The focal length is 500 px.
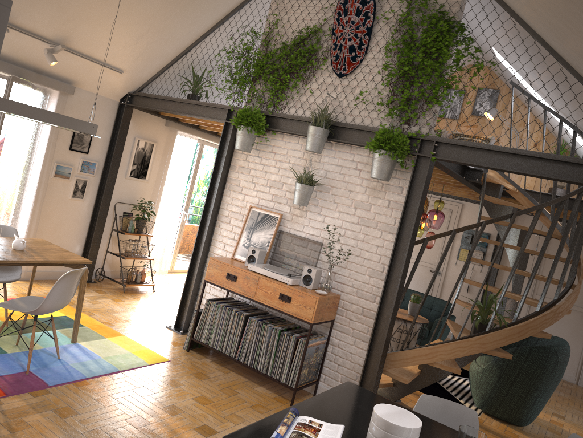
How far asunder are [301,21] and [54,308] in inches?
141

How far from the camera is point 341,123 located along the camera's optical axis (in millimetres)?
4858

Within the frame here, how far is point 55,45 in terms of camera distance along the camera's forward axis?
17.3 ft

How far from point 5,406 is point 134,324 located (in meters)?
2.16

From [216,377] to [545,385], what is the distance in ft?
10.7

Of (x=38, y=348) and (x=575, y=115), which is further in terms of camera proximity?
(x=575, y=115)

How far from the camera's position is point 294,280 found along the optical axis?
14.9 ft

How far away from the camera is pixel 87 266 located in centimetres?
648

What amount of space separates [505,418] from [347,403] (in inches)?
148

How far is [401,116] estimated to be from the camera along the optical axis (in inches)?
179

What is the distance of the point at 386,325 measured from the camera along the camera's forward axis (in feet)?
14.4

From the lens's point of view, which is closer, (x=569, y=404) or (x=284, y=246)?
(x=284, y=246)

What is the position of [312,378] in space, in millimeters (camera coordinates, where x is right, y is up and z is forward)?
(195, -1650, 4596)

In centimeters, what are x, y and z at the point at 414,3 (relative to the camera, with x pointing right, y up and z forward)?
(112, 178, 462)

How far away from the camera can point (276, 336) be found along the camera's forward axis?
4.48 meters

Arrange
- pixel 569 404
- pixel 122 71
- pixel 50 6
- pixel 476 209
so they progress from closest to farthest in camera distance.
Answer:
pixel 50 6
pixel 122 71
pixel 569 404
pixel 476 209

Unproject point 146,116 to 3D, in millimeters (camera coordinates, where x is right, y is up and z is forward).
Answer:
(-2008, 1122, 6962)

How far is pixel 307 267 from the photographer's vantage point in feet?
15.1

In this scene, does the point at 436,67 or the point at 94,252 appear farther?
the point at 94,252

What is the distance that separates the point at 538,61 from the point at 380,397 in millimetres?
3818

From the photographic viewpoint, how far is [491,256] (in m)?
8.35

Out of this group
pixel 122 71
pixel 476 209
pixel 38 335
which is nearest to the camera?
pixel 38 335

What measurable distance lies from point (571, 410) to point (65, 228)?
665 centimetres
